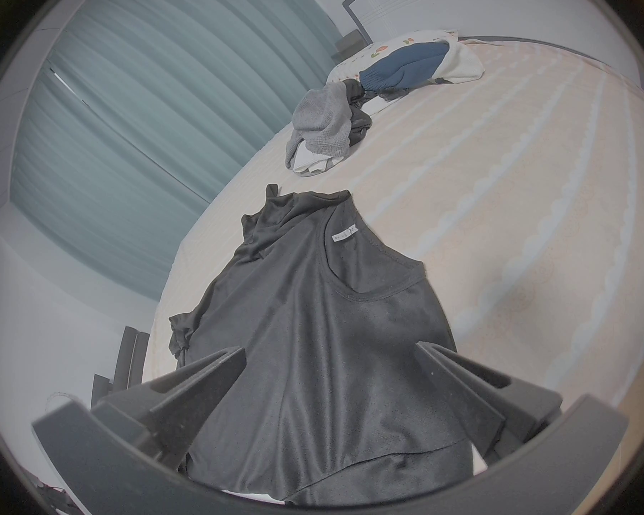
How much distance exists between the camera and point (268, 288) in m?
0.263

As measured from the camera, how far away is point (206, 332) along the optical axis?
31.8cm

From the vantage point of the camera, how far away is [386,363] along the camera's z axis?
0.428 ft

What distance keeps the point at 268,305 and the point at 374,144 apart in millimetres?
321

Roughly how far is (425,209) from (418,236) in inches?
1.41

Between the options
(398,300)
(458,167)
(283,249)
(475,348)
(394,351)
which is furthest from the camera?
(283,249)

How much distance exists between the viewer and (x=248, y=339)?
9.38 inches

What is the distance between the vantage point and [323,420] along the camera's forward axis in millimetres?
132

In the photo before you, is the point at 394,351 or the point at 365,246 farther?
the point at 365,246

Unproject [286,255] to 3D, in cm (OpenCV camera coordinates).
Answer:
(-5.2, -0.3, 27.1)

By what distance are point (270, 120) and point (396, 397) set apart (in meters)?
1.590

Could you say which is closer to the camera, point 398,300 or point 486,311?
point 486,311

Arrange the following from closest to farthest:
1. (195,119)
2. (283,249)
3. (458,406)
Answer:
(458,406)
(283,249)
(195,119)

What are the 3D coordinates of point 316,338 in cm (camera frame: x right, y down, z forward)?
(-0.6, 8.3, 18.0)

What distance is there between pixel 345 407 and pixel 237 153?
1.588 m

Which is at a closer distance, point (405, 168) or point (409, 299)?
point (409, 299)

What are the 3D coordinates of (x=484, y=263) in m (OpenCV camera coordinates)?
(0.133, 0.005, 0.121)

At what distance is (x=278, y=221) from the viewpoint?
33.2 cm

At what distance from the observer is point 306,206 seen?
0.890 ft

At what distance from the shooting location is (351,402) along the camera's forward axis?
0.422ft

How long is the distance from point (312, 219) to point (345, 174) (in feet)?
0.349

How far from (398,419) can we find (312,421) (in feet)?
0.260

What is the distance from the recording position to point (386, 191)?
22.3cm
